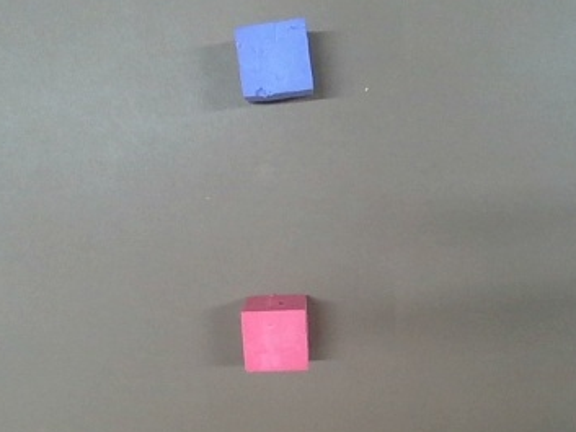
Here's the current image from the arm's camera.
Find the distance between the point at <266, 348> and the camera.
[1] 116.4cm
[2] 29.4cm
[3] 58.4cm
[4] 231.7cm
[3]
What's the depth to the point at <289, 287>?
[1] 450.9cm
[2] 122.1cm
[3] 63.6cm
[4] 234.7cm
[3]
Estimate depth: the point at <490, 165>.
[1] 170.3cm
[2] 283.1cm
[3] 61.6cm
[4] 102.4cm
[3]
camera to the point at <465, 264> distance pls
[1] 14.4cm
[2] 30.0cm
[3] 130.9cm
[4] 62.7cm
[4]
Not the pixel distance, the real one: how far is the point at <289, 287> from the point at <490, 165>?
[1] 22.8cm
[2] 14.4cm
[1]
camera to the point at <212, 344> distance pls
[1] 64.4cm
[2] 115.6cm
[1]
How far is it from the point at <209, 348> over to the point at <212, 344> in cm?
0.5cm
